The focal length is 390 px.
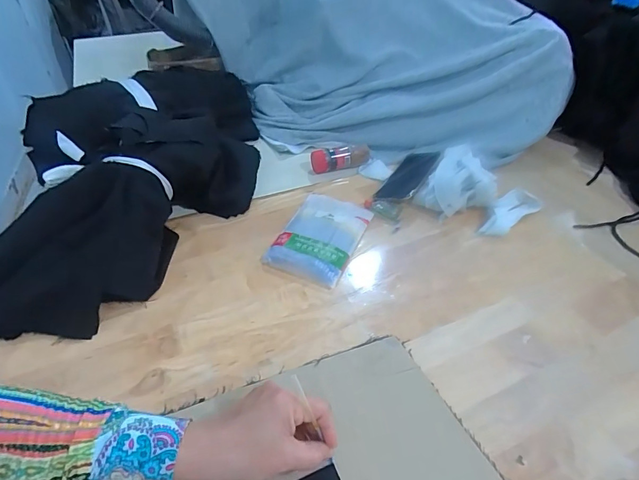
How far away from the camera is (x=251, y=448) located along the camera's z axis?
305 millimetres

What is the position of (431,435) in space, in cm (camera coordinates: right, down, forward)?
(11.0, 19.2, 38.8)

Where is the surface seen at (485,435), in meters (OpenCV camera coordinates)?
(0.165, 0.194, 0.392)

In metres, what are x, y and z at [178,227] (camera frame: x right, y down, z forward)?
(-0.225, -0.020, 0.628)

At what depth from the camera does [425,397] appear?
416mm

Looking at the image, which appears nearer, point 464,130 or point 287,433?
point 287,433

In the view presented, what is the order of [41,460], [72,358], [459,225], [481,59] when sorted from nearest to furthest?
[41,460], [72,358], [459,225], [481,59]

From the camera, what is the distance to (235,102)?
865 mm

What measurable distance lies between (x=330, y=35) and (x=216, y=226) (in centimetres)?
45.7

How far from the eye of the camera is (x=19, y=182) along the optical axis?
1.82 m

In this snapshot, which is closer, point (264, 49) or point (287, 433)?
point (287, 433)

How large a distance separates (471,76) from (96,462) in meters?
0.83

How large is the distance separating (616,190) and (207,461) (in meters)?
0.79

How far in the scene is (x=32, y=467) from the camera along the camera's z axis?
11.10 inches

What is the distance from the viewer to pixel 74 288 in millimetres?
500

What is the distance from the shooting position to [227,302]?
0.51 m

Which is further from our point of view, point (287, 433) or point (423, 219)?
point (423, 219)

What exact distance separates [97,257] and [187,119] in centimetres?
26.6

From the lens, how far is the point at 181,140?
597 millimetres

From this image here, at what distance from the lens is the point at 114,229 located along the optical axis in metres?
0.53

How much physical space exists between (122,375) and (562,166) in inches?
32.68

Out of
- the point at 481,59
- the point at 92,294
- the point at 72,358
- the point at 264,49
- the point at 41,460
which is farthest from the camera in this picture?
the point at 264,49

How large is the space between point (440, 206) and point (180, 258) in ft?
1.35
